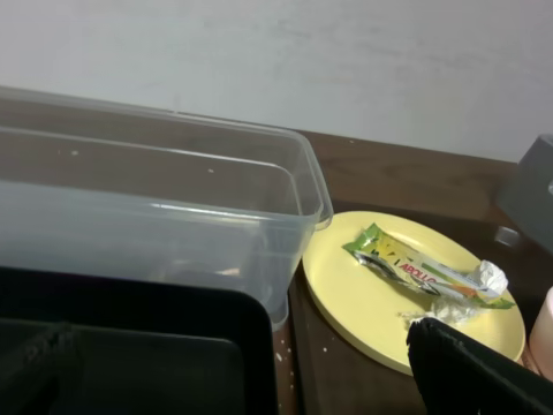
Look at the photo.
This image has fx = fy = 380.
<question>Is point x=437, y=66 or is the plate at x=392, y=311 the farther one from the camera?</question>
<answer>Looks like point x=437, y=66.</answer>
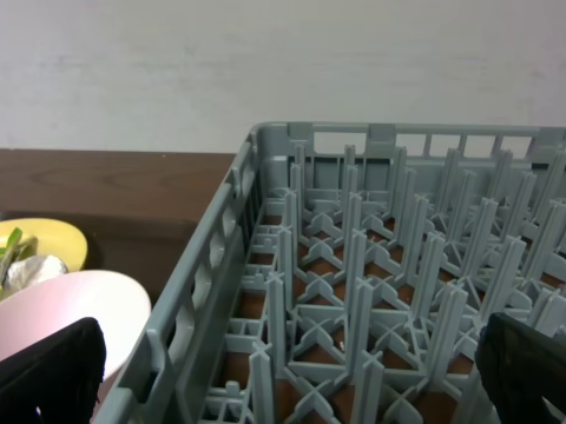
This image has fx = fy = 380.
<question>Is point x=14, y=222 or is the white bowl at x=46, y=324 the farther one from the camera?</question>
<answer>Looks like point x=14, y=222.</answer>
